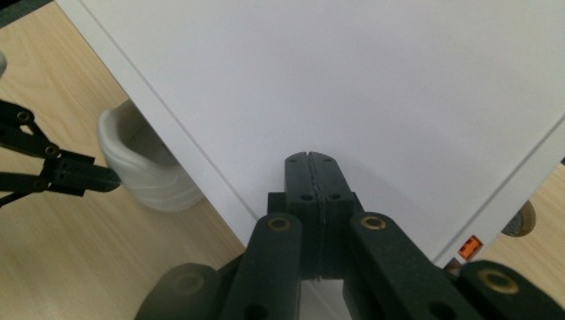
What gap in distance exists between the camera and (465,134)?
0.129m

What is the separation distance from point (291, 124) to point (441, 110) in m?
0.070

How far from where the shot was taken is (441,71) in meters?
0.140

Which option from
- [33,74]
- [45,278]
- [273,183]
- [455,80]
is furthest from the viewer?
[33,74]

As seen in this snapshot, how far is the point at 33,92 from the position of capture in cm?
32.2

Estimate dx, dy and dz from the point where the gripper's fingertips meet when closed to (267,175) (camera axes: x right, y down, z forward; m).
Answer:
(-0.015, 0.000, 0.006)

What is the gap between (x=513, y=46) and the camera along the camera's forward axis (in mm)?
146

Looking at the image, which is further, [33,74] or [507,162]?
[33,74]

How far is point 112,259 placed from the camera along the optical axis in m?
0.264

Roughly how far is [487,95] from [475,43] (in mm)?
30

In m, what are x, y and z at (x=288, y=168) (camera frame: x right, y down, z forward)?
(0.002, 0.003, 0.093)

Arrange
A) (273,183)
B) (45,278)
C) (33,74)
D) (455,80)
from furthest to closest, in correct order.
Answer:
(33,74) → (45,278) → (455,80) → (273,183)

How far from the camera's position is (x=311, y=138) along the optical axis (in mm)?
125

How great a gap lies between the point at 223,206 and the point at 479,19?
0.161m

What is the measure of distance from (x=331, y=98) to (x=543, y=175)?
0.095m

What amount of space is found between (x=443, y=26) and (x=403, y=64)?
3.5 centimetres

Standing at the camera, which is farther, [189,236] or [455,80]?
[189,236]

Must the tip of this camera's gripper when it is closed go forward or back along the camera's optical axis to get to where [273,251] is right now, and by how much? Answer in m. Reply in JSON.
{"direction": "back", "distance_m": 0.052}

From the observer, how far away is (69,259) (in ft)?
0.863

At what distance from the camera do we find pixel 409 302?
4.7 cm

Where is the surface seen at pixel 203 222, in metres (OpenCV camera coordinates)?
(-0.076, 0.060, 0.278)

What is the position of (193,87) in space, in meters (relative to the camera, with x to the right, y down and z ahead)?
(-0.040, -0.033, 0.132)

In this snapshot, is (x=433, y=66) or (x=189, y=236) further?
(x=189, y=236)

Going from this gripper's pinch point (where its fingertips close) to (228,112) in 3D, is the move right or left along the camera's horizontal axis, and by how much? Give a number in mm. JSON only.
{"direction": "left", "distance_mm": 32}

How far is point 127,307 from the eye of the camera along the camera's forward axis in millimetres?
251

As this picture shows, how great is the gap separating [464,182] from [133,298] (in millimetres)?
270

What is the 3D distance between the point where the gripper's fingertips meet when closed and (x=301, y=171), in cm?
2.2
